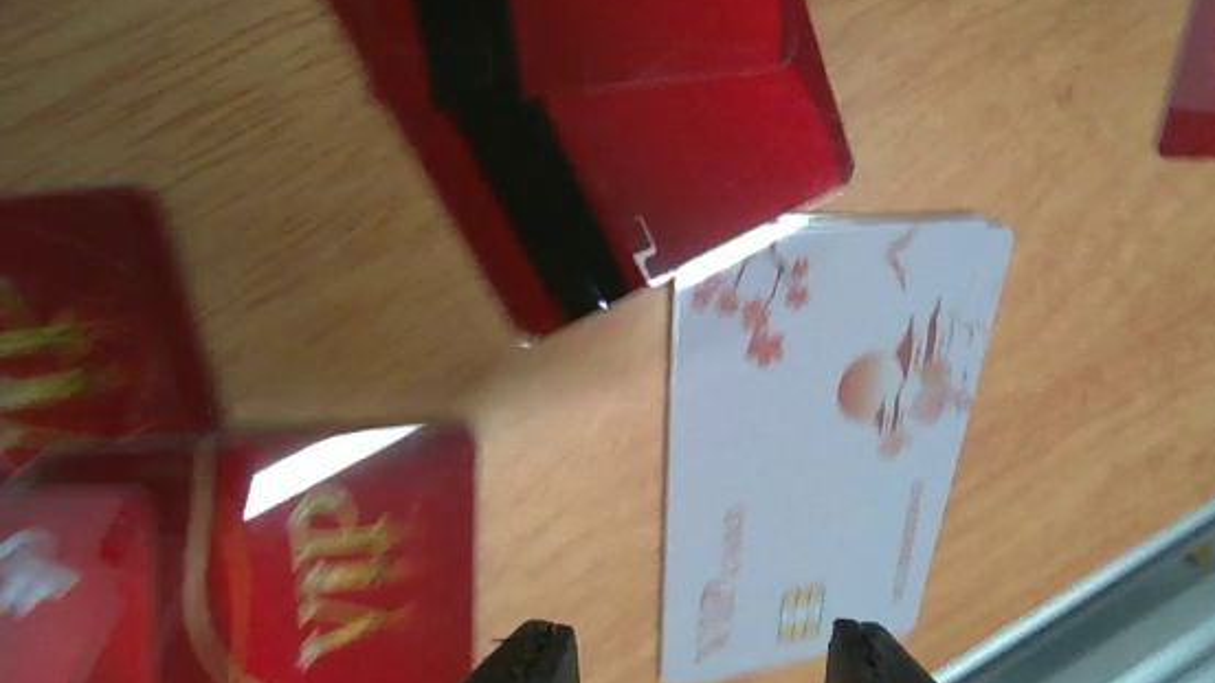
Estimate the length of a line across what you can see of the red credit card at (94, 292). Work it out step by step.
Actual size ~ 3.0 cm
Edge pixels: (85, 193), (108, 438)
Size in the image = sqrt((108 - 85)**2 + (438 - 193)**2) = 246 px
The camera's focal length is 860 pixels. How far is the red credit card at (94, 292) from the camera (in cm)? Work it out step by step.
Depth = focal length * actual size / size in the image = 860 * 3.0 / 246 = 10.5 cm
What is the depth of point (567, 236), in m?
0.12
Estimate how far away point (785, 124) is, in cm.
11.9
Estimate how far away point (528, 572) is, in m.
0.14
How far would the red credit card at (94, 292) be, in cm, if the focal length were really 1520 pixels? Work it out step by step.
Depth = focal length * actual size / size in the image = 1520 * 3.0 / 246 = 18.5 cm
